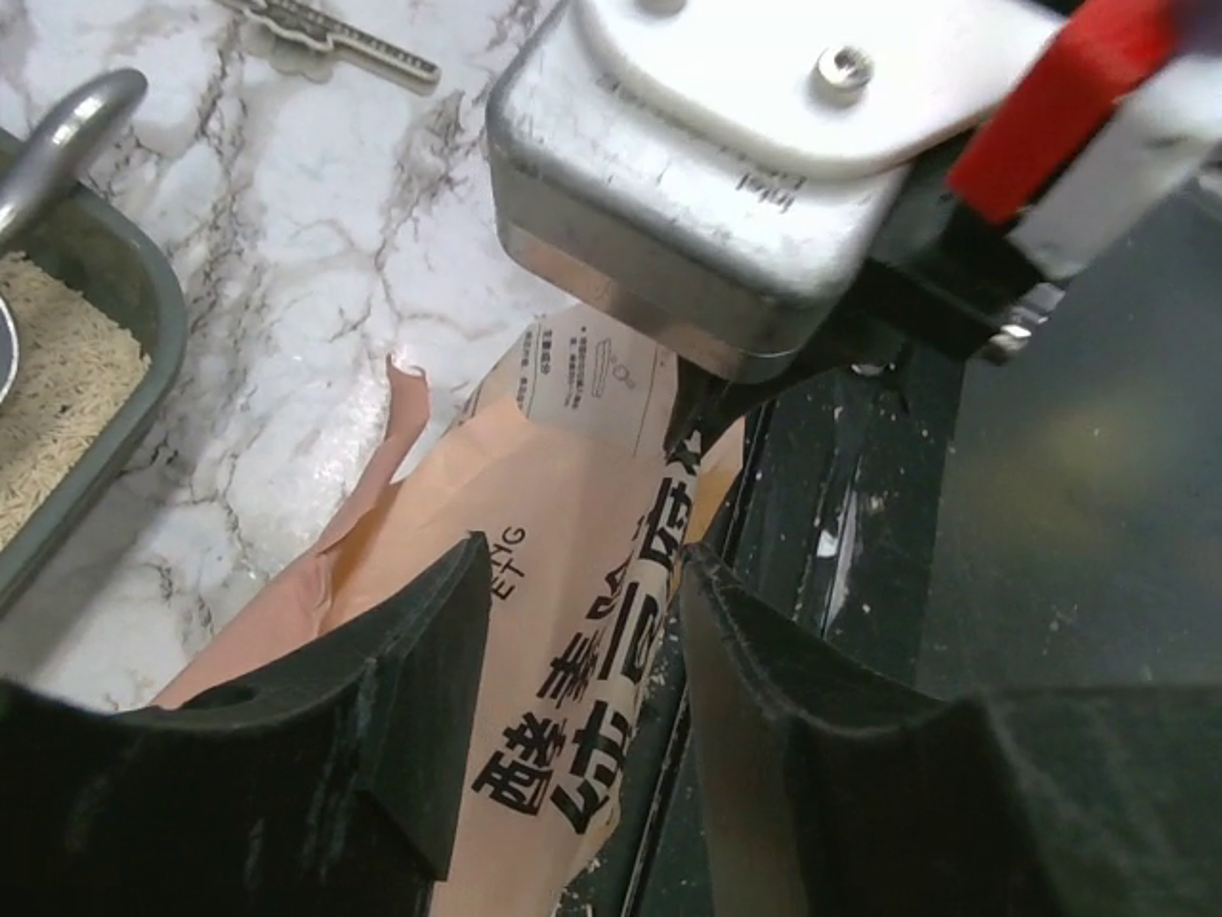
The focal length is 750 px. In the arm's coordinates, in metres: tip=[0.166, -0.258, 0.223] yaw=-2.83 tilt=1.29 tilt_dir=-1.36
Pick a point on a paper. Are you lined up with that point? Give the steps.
Paper: at (548, 467)
Going straight down, the gripper lands at: (584, 562)
Error right in the image ≈ 0.013 m (measured in the arm's xy plane; from this camera angle, the point appears left of the landing spot)
Error up in the image ≈ 0.057 m
Image right, in the arm's axes = (cos(yaw), sin(yaw)) = (cos(-2.83), sin(-2.83)) = (-0.952, -0.307)
Image up, in the arm's axes = (-sin(yaw), cos(yaw)) = (0.307, -0.952)
Move = error right × image right + error up × image up = 0.013 × (-0.952, -0.307) + 0.057 × (0.307, -0.952) = (0.005, -0.058) m
Target = tip + move = (0.166, -0.258) + (0.005, -0.058) = (0.171, -0.316) m
Distance to move = √(0.005² + (-0.058)²) = 0.058 m
Lined up (within 0.02 m)? 0.058 ≥ 0.02, so no
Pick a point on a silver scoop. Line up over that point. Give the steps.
Silver scoop: at (79, 128)
Going straight down, the gripper lands at: (584, 562)
Error right in the image ≈ -0.162 m
Error up in the image ≈ 0.180 m
Image right, in the arm's axes = (cos(yaw), sin(yaw)) = (cos(-2.83), sin(-2.83)) = (-0.952, -0.307)
Image up, in the arm's axes = (-sin(yaw), cos(yaw)) = (0.307, -0.952)
Move = error right × image right + error up × image up = -0.162 × (-0.952, -0.307) + 0.180 × (0.307, -0.952) = (0.209, -0.122) m
Target = tip + move = (0.166, -0.258) + (0.209, -0.122) = (0.375, -0.380) m
Distance to move = √(0.209² + (-0.122)²) = 0.242 m
Already lined up (within 0.02 m)? 0.242 ≥ 0.02, so no
